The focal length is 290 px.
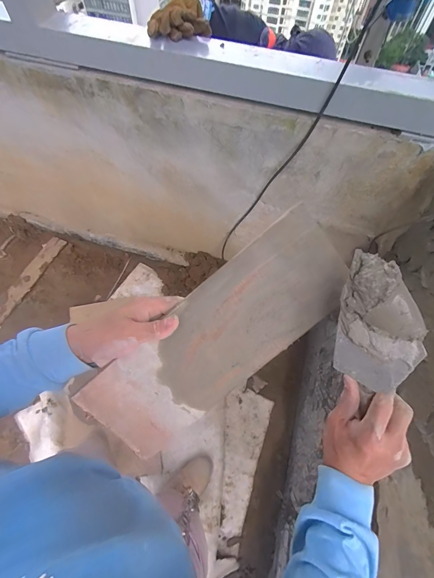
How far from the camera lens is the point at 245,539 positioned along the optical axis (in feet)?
3.845

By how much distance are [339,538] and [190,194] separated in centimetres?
123.0

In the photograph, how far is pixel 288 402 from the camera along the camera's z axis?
4.602 feet

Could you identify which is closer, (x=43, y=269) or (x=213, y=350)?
(x=213, y=350)

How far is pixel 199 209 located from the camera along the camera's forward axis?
1360 mm

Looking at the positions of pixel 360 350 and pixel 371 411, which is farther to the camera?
pixel 371 411

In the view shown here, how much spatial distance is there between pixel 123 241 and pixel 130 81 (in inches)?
36.12

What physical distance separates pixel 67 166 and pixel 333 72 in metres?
1.194

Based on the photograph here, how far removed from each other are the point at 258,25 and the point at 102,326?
125.7 cm

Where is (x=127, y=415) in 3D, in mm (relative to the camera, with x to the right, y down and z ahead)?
(-110, 155, 360)

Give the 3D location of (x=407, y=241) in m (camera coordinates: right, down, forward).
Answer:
(0.595, -0.147, 0.918)

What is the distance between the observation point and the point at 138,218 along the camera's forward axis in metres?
1.551

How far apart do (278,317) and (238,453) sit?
1.141 m

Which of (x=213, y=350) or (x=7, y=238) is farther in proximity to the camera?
(x=7, y=238)

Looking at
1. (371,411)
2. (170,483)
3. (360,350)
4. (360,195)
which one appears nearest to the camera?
(360,350)

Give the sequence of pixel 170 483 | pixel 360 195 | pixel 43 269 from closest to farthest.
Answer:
pixel 360 195 < pixel 170 483 < pixel 43 269

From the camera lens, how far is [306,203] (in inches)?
44.22

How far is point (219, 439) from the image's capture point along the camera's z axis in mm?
1275

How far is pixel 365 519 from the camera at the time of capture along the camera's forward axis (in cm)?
32.2

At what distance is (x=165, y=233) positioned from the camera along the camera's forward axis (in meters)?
1.590

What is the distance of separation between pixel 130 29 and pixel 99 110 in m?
0.273

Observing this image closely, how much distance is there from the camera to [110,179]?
136.7 cm

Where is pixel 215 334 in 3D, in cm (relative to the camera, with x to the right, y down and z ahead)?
(-0.2, 5.3, 34.6)
